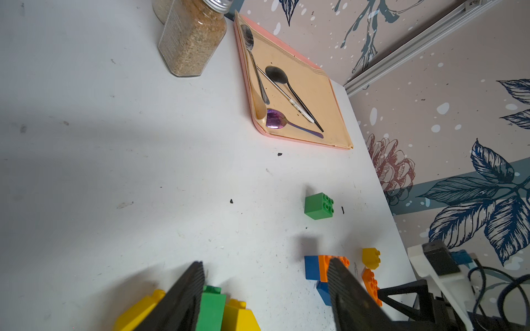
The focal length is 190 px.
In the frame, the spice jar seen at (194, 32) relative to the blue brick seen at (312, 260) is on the left.
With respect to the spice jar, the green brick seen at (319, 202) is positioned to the right in the frame.
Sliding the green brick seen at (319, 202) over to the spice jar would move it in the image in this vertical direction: up.
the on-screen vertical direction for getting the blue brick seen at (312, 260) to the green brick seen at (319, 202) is up
